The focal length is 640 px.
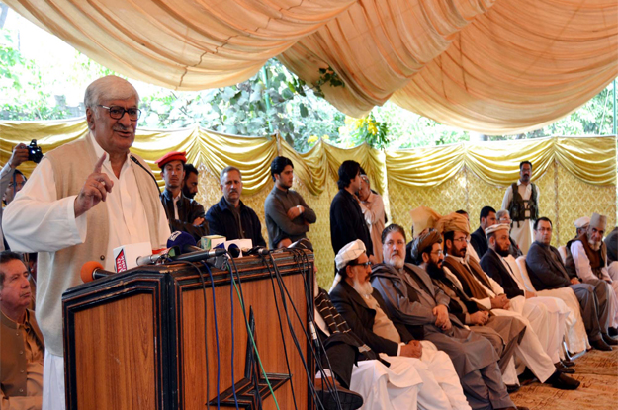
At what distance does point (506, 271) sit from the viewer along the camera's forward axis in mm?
6207

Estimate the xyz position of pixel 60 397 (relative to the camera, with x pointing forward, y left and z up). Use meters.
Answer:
(1.93, 0.75, -0.58)

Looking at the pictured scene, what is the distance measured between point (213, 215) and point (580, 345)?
13.3 ft

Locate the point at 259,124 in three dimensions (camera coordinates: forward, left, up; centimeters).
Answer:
(789, 61, 98)

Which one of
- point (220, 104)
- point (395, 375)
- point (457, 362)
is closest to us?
point (395, 375)

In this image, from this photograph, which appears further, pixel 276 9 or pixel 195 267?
pixel 276 9

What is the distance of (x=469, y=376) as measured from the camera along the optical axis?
4430 millimetres

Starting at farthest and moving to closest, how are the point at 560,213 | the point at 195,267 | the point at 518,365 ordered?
the point at 560,213 → the point at 518,365 → the point at 195,267

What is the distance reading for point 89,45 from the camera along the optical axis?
3115 mm

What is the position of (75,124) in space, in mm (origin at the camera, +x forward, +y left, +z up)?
(5277, 1919, 659)

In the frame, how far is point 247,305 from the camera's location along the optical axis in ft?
5.55

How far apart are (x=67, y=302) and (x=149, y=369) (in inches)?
12.8

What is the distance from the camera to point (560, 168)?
36.5ft

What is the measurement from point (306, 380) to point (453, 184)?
9.92 metres

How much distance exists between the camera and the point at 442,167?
11484mm

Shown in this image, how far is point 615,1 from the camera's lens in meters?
6.46

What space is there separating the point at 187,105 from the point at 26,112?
2.24 m

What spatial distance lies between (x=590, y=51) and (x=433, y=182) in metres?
4.89

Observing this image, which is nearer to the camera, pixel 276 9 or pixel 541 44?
pixel 276 9

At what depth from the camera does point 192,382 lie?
146cm

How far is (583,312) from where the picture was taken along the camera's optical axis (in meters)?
6.77

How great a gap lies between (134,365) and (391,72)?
440 cm
